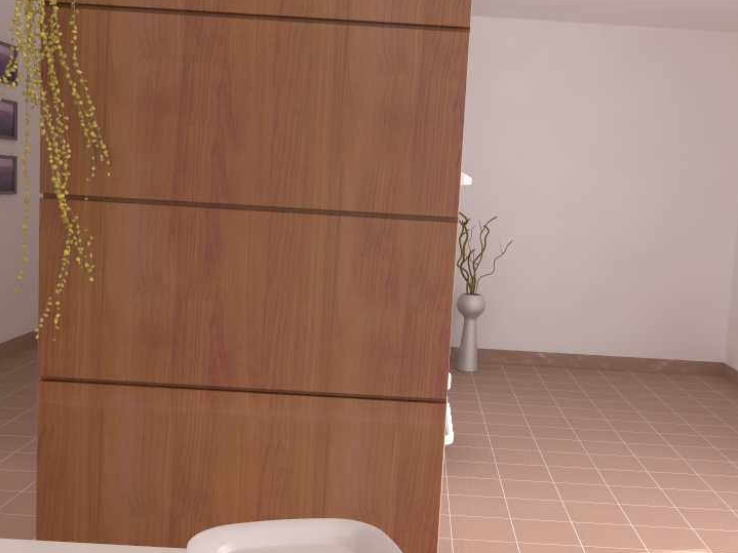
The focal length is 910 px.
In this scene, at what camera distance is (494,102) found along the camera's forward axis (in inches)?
258

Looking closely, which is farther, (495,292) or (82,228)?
(495,292)

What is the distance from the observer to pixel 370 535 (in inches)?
40.9

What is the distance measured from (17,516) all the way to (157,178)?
1.93m

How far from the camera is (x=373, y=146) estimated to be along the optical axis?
1948mm

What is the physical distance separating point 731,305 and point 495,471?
10.8 ft

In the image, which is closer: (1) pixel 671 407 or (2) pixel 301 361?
(2) pixel 301 361

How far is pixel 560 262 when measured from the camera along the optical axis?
663cm

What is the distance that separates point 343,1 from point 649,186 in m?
5.07

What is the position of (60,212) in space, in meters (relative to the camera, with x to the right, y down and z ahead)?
(-0.66, -0.14, 2.00)

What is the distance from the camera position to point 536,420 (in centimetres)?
507

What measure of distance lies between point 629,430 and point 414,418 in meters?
3.27

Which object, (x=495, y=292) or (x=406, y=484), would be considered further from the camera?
(x=495, y=292)

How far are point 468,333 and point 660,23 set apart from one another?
2549 mm

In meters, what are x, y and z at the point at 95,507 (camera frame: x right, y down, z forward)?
(-0.61, 0.52, 2.06)

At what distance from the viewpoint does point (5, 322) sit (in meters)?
6.13

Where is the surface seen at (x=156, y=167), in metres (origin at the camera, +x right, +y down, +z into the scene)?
(-0.45, -0.23, 1.98)

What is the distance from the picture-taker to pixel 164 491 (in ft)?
6.73

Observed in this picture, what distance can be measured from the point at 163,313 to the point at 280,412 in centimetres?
33

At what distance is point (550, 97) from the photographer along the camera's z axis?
6523 millimetres

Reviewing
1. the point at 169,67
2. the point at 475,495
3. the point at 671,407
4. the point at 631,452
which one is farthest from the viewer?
the point at 671,407

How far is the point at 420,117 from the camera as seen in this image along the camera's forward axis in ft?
6.35

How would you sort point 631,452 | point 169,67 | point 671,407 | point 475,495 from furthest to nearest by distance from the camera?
point 671,407 → point 631,452 → point 475,495 → point 169,67
